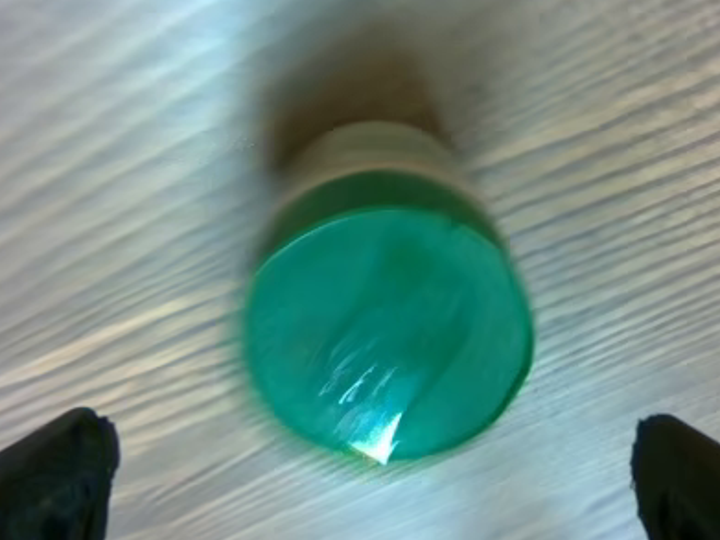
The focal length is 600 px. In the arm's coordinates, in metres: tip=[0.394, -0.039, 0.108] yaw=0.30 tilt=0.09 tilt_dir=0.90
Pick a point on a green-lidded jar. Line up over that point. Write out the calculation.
Green-lidded jar: pixel (389, 316)
Spot straight below the gripper: (374, 327)
Error right in the picture ≈ 0.003 m
Error up in the picture ≈ 0.002 m
Picture right, in the arm's axes = (cos(yaw), sin(yaw)) = (cos(0.30), sin(0.30)) = (0.955, 0.296)
Picture up, in the arm's axes = (-sin(yaw), cos(yaw)) = (-0.296, 0.955)
Move = error right * picture right + error up * picture up = 0.003 * (0.955, 0.296) + 0.002 * (-0.296, 0.955) = (0.002, 0.003) m
New position = tip + move = (0.394, -0.039) + (0.002, 0.003) = (0.396, -0.036) m
Length of the move = sqrt(0.002^2 + 0.003^2) = 0.004 m
Lined up to begin with (within 0.02 m)? 0.004 < 0.02, so yes
